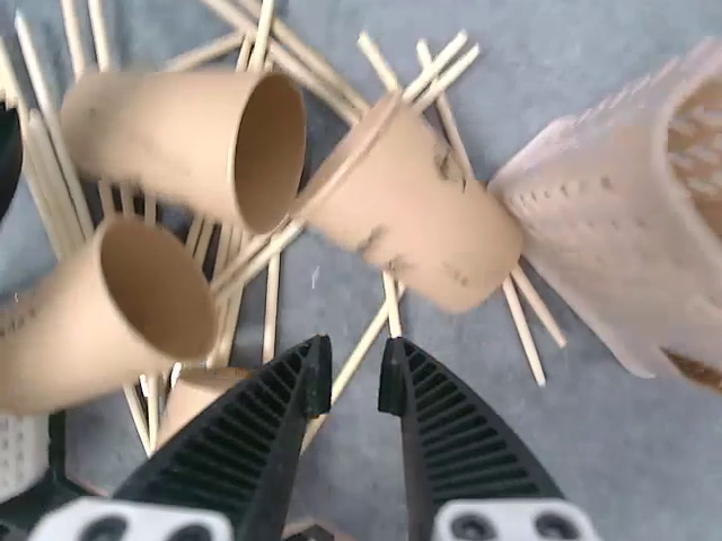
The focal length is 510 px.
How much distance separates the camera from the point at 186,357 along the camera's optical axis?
219 millimetres

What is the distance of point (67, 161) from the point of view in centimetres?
26.4

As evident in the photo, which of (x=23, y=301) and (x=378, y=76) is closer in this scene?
(x=23, y=301)

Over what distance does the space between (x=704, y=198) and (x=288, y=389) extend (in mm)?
210

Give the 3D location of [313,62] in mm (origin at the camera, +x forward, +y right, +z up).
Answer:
(266, -31, 109)

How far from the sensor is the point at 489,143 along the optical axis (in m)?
0.273

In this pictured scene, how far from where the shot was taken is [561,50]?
0.890ft

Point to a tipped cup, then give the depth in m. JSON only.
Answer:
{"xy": [412, 220], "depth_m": 0.202}

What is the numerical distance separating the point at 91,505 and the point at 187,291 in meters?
0.194

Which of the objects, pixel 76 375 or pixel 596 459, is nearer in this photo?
pixel 76 375

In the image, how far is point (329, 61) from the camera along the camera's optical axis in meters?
0.269

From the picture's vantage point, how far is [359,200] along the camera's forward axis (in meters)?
0.198

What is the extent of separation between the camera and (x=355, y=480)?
282 mm

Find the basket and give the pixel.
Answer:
(632, 225)

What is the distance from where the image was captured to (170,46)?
0.264m

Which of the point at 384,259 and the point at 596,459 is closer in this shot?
the point at 384,259

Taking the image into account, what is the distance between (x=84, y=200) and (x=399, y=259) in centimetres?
17.3

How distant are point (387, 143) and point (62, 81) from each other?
7.36 inches

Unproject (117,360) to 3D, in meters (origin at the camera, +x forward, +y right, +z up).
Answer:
(0.203, -0.102, -0.035)
